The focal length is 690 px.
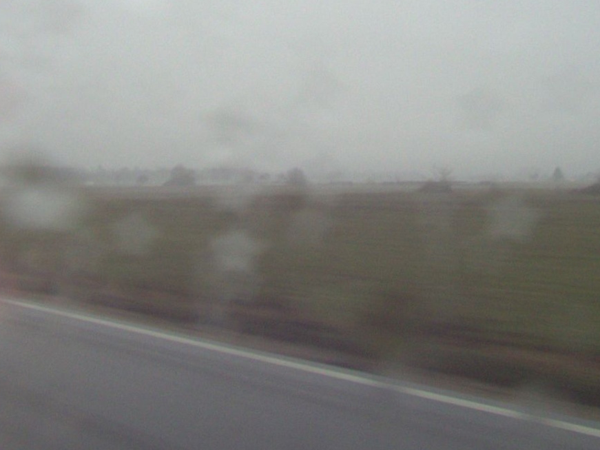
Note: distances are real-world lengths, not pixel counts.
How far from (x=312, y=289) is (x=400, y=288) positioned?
216 centimetres

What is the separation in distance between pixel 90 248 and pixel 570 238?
21454 mm

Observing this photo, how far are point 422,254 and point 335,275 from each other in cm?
611

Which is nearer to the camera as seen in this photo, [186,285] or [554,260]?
[186,285]

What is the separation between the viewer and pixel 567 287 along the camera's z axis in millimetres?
16582

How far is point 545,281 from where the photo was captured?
17119 mm

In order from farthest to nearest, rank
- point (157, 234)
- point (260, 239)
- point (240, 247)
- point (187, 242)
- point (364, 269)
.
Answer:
point (157, 234), point (260, 239), point (187, 242), point (240, 247), point (364, 269)

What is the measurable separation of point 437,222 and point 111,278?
30.2 metres

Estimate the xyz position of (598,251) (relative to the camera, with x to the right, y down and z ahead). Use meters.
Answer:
(10.89, 0.92, 25.68)

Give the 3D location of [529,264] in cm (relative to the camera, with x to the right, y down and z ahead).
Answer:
(698, 115, 2137)

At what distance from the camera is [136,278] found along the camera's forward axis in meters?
18.7

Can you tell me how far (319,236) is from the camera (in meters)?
34.3

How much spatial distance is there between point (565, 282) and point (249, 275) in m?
8.16

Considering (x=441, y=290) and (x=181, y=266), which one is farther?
(x=181, y=266)

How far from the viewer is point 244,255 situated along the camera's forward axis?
2456cm

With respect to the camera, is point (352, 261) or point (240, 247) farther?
point (240, 247)

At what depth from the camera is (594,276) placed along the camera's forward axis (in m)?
18.5

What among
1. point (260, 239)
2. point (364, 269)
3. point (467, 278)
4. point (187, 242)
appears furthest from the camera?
point (260, 239)

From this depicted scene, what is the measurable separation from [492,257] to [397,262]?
4075mm

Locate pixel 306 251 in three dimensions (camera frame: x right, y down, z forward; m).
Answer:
(0.24, 0.94, 25.40)

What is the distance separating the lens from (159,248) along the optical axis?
27177mm

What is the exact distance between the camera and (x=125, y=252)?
25.9 m

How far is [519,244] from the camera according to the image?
94.7 feet
